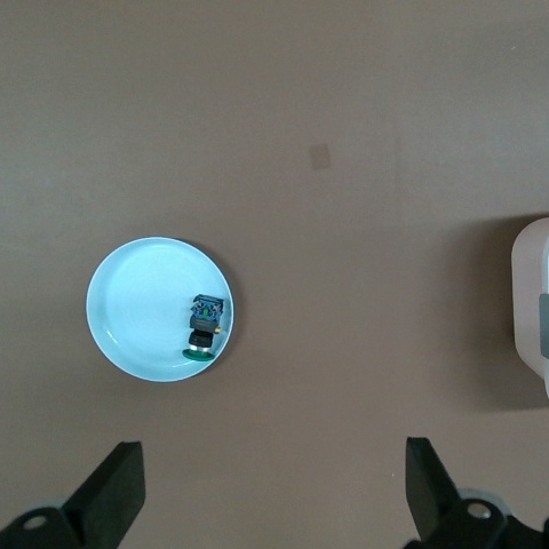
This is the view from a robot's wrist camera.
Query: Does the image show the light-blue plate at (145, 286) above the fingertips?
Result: Yes.
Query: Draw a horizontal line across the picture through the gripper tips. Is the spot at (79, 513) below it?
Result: Yes.
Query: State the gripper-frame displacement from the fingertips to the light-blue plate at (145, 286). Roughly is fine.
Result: Left: 194 mm, up: 18 mm, forward: 403 mm.
